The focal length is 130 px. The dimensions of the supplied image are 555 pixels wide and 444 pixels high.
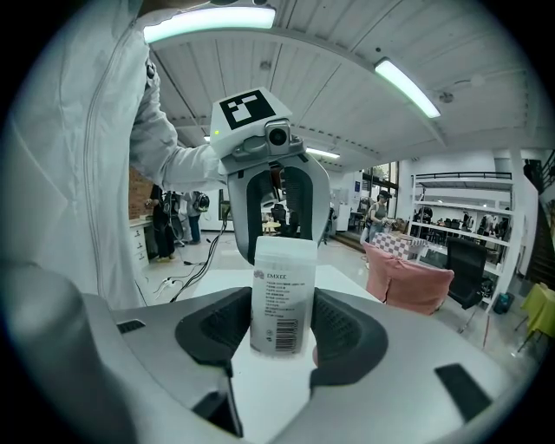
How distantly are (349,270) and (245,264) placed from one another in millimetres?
2264

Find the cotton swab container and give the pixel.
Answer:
(282,276)

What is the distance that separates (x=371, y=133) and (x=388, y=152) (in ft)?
4.055

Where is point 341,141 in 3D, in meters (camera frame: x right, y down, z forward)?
(1.681, -2.318, 3.114)

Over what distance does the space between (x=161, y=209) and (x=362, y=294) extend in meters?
2.820

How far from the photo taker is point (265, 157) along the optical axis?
0.146 metres

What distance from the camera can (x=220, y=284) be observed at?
459mm

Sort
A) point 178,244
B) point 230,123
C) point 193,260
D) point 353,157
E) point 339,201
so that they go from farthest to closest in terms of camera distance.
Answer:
point 339,201 > point 353,157 > point 178,244 > point 193,260 > point 230,123

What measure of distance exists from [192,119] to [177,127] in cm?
42.3

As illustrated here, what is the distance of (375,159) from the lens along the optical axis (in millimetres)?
3540

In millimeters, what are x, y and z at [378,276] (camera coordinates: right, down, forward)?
(682, 354, 762)

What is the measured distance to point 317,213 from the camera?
0.136m

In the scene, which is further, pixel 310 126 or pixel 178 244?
pixel 178 244

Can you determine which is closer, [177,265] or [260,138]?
[260,138]

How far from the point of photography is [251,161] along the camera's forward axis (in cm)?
14.7

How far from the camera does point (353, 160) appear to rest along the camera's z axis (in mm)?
4331

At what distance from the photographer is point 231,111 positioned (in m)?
0.124

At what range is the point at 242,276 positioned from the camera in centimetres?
53.2
